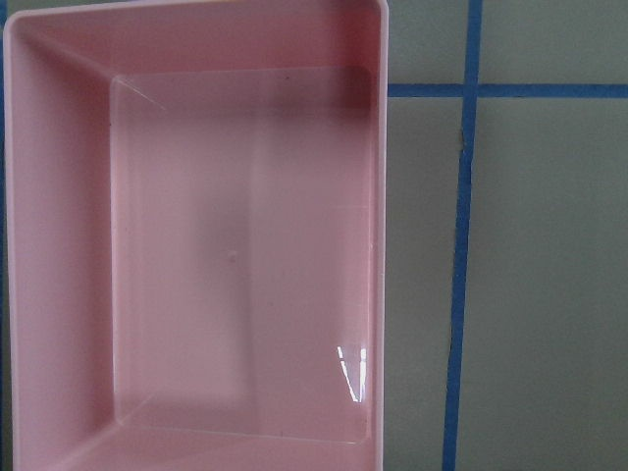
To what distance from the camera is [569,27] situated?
337 millimetres

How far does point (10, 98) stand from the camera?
29.3cm

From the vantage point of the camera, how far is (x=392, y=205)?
36.0cm

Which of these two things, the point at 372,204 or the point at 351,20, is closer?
the point at 351,20

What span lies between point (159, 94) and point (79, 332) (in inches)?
7.98

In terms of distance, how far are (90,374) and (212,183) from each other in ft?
0.605

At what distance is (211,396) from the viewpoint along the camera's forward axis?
0.386m

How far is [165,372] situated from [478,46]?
36.8 centimetres

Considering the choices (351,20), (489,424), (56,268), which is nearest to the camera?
(351,20)

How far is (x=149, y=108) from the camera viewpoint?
380 mm

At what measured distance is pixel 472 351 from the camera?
0.358 metres

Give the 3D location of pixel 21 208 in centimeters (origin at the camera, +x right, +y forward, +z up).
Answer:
(-19.6, 30.2, 1.7)

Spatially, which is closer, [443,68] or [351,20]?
[351,20]

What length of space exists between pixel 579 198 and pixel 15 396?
42.3 centimetres

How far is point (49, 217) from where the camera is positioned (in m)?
0.326

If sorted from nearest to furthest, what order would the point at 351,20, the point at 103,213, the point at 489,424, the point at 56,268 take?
the point at 351,20, the point at 56,268, the point at 489,424, the point at 103,213

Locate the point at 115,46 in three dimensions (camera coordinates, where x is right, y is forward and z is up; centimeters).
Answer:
(-14.6, 33.1, 13.7)

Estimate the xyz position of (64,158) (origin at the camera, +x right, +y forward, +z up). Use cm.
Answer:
(-18.8, 33.9, 5.7)

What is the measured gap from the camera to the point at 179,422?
0.391 meters

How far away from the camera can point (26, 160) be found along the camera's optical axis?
30.6 centimetres

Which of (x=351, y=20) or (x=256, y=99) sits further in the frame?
(x=256, y=99)

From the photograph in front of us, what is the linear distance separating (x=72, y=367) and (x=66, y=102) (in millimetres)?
202

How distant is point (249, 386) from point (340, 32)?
283 millimetres
